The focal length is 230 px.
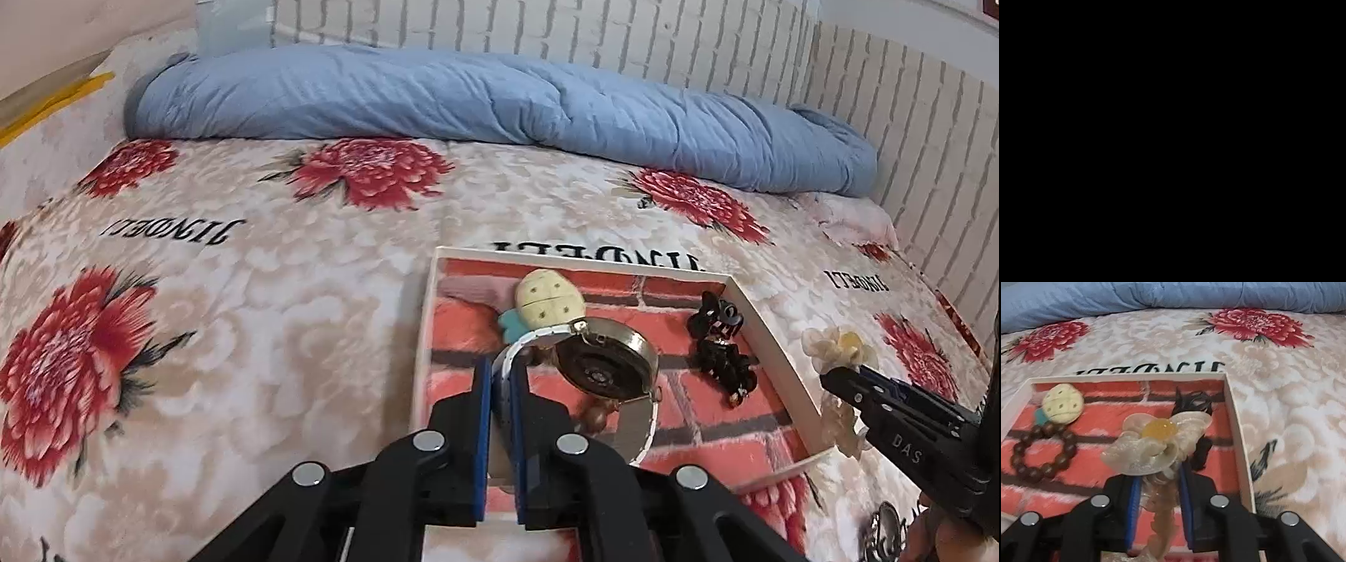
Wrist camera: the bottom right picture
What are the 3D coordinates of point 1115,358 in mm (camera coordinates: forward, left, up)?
(437, 113, 125)

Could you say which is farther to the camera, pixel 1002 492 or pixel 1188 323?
pixel 1188 323

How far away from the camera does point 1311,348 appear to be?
0.426m

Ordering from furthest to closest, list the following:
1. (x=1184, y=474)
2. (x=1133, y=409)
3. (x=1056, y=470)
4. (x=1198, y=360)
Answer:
(x=1198, y=360) > (x=1133, y=409) > (x=1056, y=470) > (x=1184, y=474)

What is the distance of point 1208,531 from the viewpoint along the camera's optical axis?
0.233 ft

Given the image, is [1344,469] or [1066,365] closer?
[1344,469]

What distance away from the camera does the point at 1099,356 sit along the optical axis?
1.464 ft

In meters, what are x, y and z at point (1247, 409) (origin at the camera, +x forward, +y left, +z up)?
(0.313, -0.103, 0.016)

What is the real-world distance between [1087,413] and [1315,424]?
315 millimetres

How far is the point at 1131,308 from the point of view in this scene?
25.06 inches

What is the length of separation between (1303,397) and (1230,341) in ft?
0.670

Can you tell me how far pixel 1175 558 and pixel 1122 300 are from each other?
66.9 centimetres

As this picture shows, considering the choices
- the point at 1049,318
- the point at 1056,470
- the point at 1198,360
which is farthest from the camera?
the point at 1049,318

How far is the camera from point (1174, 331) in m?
0.517

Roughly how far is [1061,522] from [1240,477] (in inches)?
7.62

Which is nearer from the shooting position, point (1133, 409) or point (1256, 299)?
point (1133, 409)

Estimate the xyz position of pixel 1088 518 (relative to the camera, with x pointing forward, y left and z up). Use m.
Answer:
(0.068, 0.027, -0.032)

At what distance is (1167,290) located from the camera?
595 mm

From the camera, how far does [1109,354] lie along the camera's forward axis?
446 millimetres

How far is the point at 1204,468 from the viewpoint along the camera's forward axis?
24.6 centimetres

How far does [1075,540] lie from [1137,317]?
2.109 feet

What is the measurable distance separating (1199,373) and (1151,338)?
0.722 feet

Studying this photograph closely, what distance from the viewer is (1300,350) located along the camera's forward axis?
418 millimetres
